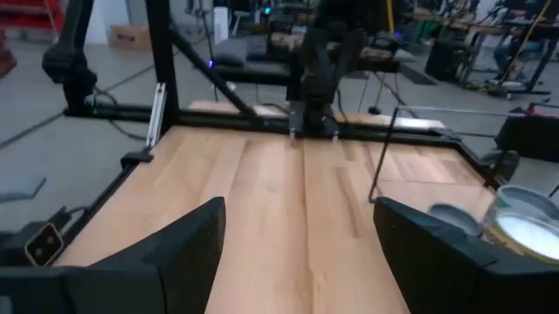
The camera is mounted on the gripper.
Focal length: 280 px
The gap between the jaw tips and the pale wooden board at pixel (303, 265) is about 31 cm.
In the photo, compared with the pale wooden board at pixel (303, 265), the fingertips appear higher.
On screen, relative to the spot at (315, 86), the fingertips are lower.
